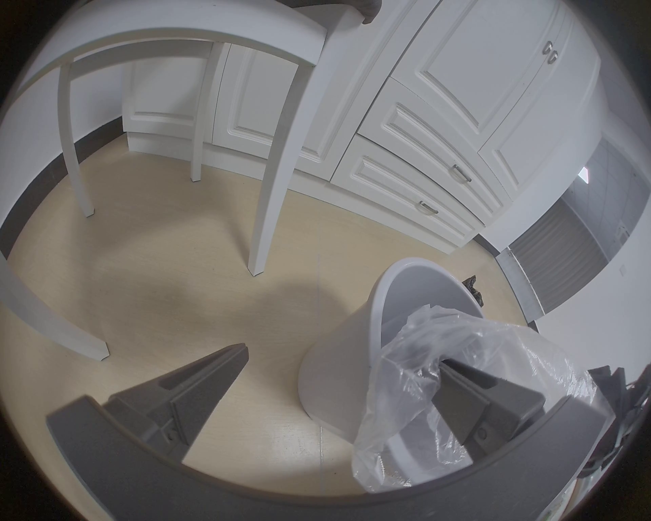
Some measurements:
How far is point [458, 174] away from point [168, 266], in cm? Roughly is fine. Leave out the unit.
88
How far is point [227, 137] away from point [302, 378], in cm? Roughly is fine. Leave out the unit.
64
How far is point [322, 326] away from point [304, 290], in cm? Roughly is fine. Leave out the unit.
9
Quick one: depth of point [186, 262], in cm? Roughly is fine. Leave out the unit.
30
Say which is more distant from the camera: point [322, 326] or point [458, 174].
point [458, 174]
How far away does point [304, 290] sit from the point where this was shot, in cm? Roughly is fine. Leave out the unit.
38
Compared with point [302, 378], is point [227, 137] farther from the camera?
yes
